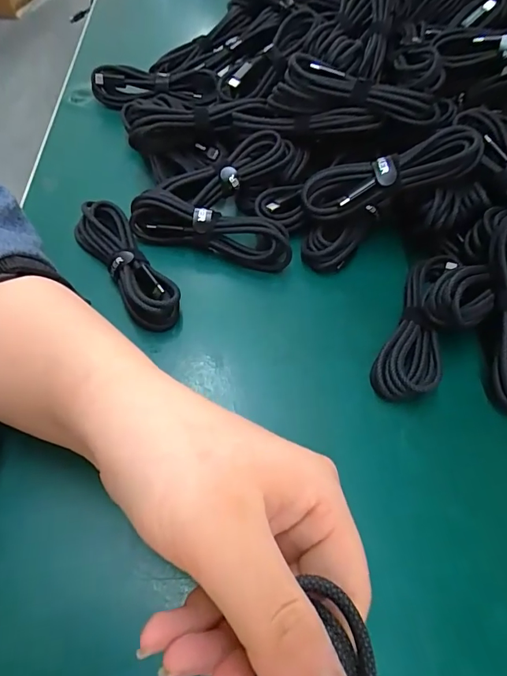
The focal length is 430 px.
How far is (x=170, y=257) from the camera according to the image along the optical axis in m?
0.311

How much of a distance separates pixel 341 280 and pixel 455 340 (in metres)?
0.086

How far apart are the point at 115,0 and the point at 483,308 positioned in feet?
2.408

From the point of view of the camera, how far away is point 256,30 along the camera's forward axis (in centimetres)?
40.5

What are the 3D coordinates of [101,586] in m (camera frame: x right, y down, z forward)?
(-0.077, 0.126, 0.217)

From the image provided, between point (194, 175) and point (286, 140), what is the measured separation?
77mm

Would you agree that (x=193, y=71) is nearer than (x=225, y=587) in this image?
No

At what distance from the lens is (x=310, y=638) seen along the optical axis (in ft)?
0.332

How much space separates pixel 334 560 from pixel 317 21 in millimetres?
413

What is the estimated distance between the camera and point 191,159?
338mm

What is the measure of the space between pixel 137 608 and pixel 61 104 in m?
0.424

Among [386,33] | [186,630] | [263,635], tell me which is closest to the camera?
[263,635]

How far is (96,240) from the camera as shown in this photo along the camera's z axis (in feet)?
0.956

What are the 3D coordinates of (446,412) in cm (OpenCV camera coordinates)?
(11.5, 4.5, 25.4)

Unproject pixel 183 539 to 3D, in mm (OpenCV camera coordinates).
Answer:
(-19, 54, 114)

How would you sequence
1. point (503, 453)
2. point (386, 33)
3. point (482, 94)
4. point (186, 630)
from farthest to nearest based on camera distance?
point (386, 33) > point (482, 94) > point (503, 453) > point (186, 630)

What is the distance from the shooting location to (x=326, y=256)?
11.69 inches

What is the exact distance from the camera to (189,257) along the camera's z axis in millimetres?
309

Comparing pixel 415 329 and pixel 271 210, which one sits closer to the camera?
pixel 415 329

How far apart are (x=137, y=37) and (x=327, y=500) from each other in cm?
85.2

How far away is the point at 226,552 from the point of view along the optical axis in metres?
0.110

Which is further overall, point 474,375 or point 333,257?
point 333,257

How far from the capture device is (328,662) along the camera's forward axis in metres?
0.101
